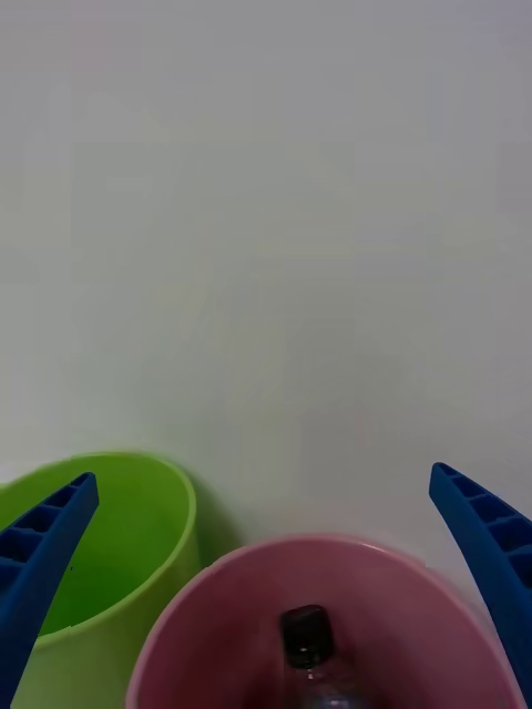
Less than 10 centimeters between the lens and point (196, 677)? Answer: No.
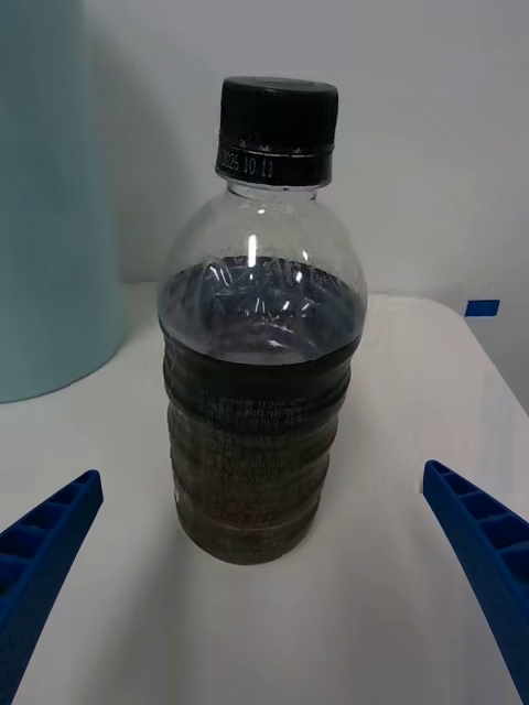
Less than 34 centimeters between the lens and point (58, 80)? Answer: Yes.
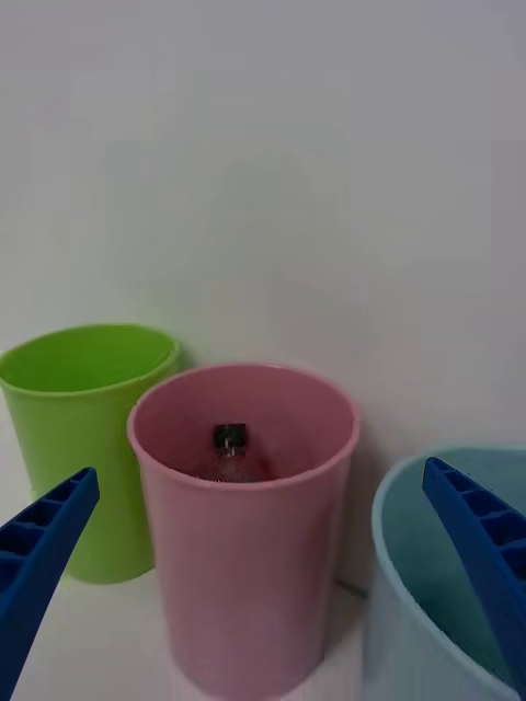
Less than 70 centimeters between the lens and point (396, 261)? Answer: Yes.
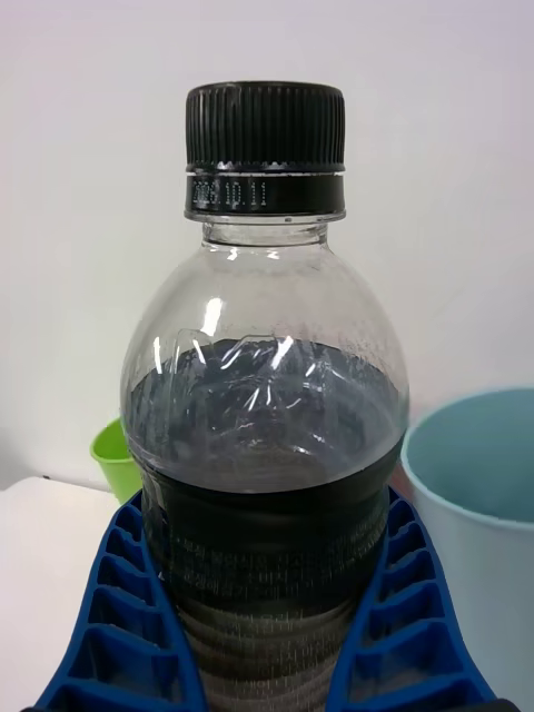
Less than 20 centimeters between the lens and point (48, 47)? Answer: No.
